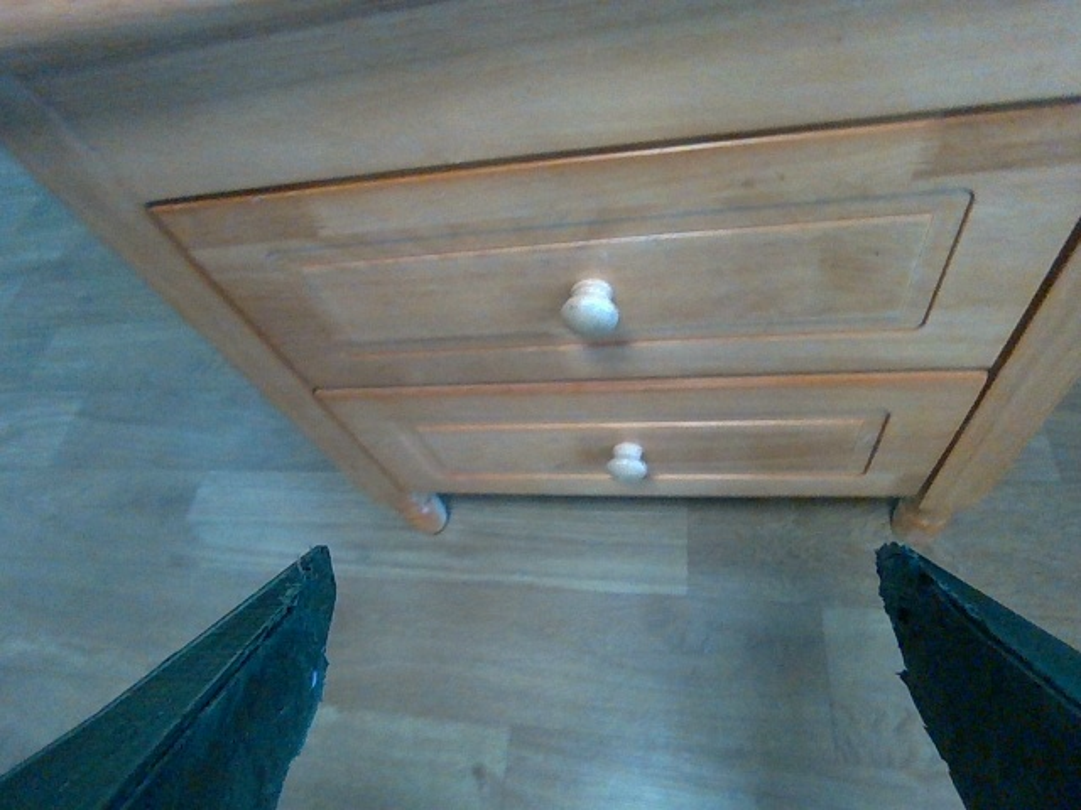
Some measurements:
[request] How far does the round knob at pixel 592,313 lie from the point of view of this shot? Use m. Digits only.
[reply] 0.286
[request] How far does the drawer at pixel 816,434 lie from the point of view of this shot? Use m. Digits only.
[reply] 0.387
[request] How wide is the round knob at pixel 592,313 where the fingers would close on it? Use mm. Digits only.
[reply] 22
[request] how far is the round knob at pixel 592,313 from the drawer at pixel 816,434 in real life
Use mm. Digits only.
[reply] 179
